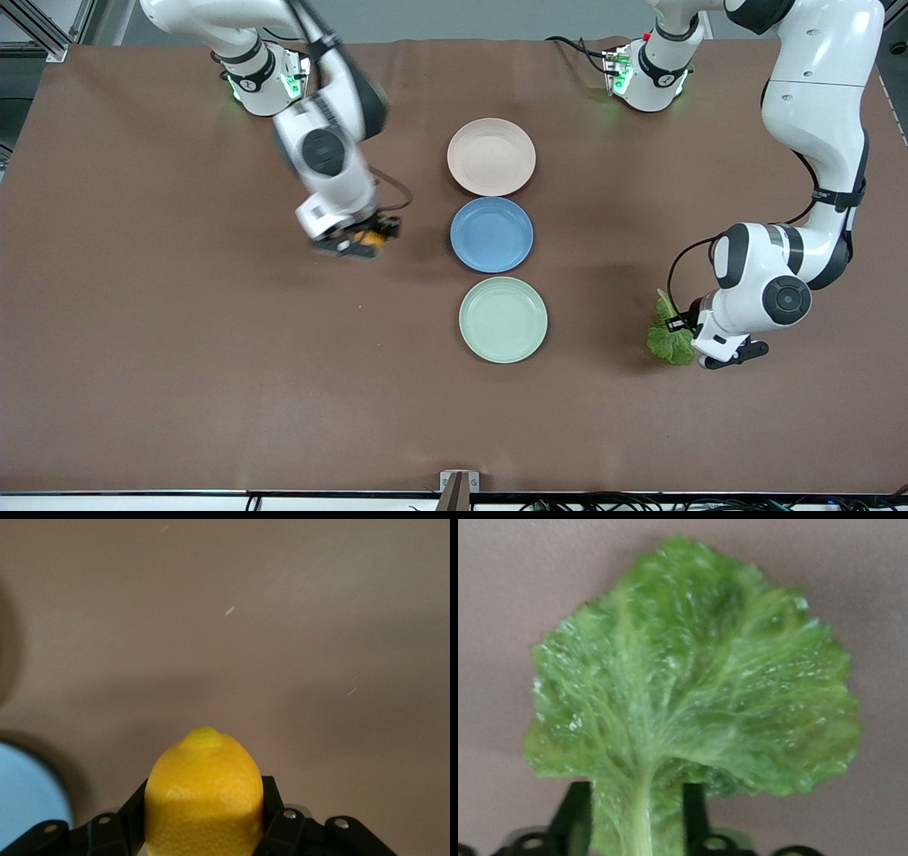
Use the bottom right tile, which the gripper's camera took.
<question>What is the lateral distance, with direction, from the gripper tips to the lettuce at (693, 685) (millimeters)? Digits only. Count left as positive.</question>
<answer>-22</answer>
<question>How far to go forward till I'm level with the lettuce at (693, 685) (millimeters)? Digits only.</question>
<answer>14</answer>
